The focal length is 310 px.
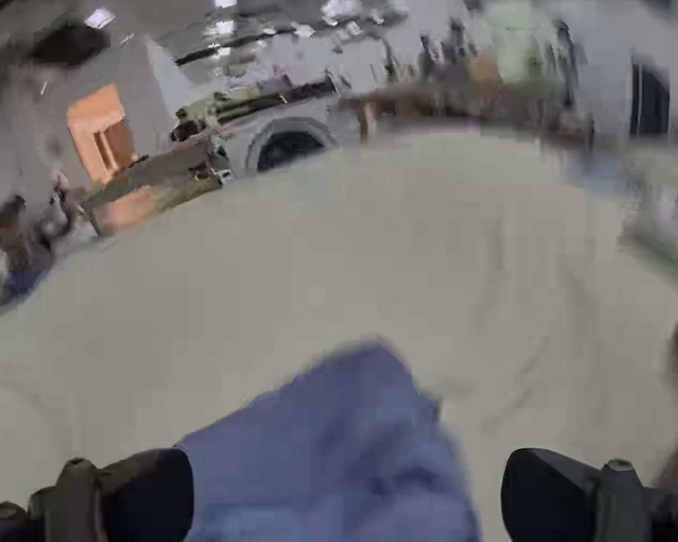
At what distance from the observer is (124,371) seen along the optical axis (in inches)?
12.81

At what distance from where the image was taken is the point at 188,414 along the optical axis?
273 mm

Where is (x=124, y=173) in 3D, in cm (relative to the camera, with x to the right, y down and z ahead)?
(-104.9, -51.0, 123.4)

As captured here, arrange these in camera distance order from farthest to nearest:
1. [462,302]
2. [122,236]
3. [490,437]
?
[122,236] → [462,302] → [490,437]

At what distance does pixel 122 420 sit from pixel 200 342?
0.473 feet

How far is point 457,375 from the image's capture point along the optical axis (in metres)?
0.298

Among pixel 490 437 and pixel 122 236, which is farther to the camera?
pixel 122 236

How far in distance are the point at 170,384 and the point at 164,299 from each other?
19.8cm

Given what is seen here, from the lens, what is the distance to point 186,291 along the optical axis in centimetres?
47.1

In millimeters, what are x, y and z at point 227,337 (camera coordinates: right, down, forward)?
(-146, 84, 375)

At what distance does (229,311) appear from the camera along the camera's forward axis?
1.377 feet

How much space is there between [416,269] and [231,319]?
28.8 centimetres

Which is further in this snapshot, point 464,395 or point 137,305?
point 137,305

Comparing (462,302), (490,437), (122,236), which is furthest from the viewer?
(122,236)

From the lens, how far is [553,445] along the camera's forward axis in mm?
206

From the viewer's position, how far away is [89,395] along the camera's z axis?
0.943ft

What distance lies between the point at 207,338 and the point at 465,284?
1.220 ft

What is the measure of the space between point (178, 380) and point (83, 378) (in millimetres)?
170

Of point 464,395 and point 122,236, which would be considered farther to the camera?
point 122,236

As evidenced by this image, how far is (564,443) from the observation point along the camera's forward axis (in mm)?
204

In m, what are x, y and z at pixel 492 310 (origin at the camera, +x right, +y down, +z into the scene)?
(0.206, 0.050, 0.375)

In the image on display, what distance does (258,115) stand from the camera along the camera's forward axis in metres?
1.225

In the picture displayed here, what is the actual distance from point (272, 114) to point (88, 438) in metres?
1.338
